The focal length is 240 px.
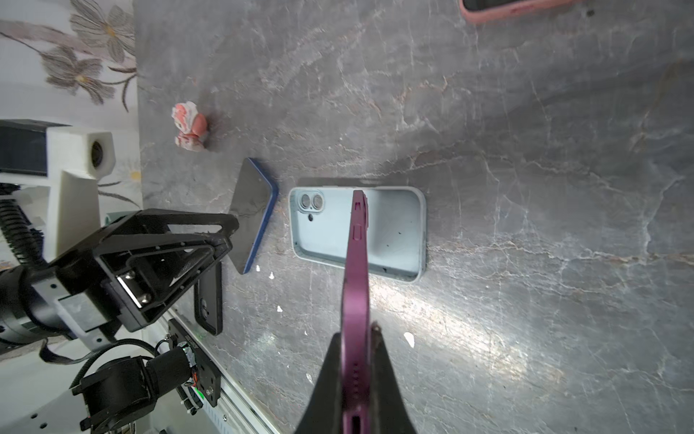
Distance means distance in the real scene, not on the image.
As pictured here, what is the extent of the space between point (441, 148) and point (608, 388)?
0.17m

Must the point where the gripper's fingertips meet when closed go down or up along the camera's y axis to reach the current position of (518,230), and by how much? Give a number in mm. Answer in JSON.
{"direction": "up", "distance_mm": 37}

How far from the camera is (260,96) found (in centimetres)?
29.7

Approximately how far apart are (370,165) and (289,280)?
0.17 meters

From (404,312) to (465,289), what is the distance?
0.06m

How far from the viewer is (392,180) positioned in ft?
0.69

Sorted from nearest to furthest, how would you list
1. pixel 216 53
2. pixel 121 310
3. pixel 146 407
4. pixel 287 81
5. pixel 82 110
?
1. pixel 121 310
2. pixel 287 81
3. pixel 216 53
4. pixel 146 407
5. pixel 82 110

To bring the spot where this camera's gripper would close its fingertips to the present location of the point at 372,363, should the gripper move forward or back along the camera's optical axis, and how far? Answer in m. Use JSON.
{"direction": "back", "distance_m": 0.019}

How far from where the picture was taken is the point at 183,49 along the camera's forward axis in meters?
0.40

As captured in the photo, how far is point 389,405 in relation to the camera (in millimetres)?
64

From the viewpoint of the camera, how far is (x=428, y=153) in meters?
0.19

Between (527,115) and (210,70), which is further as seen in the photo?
(210,70)

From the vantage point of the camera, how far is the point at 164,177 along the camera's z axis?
491 millimetres

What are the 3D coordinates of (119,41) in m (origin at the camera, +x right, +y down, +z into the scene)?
(-0.511, -0.337, 0.528)

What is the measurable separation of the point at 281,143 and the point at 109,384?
17.25 inches

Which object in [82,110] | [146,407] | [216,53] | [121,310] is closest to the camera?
[121,310]

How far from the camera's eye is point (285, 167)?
284 mm

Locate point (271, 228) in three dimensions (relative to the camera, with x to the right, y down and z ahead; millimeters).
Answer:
(-107, 24, 311)

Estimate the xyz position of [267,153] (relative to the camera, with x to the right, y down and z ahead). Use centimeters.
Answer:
(-10.8, -6.3, 30.0)

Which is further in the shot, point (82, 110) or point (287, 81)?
point (82, 110)

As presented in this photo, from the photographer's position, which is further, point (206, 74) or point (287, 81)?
point (206, 74)

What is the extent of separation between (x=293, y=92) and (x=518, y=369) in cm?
30.1

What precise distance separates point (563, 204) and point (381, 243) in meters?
0.13

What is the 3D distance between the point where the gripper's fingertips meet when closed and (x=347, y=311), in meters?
0.04

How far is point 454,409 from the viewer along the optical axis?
0.20 m

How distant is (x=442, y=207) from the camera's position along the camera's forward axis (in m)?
0.19

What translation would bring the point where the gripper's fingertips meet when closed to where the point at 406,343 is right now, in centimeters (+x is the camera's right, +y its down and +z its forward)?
(4.5, 6.1, 12.2)
